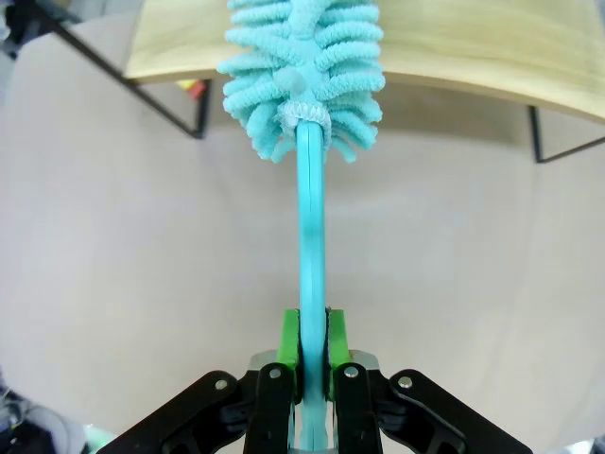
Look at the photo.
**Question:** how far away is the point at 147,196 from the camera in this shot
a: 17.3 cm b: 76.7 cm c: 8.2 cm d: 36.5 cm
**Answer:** d

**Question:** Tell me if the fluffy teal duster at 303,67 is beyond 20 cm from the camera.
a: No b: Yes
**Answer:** a

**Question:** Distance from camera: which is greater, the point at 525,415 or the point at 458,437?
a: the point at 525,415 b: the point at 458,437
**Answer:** a

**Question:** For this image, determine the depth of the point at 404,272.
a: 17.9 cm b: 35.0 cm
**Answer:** b

